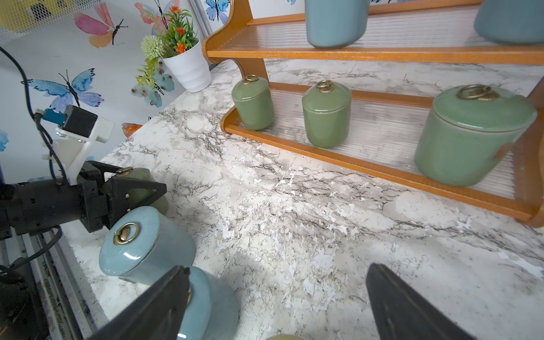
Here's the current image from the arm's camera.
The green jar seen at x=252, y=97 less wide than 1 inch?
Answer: no
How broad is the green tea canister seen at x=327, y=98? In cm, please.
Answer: Something like 7 centimeters.
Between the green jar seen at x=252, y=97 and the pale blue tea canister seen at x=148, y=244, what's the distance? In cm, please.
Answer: Roughly 26 centimeters in a straight line.
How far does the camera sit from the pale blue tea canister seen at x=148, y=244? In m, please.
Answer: It's 0.22 meters away.
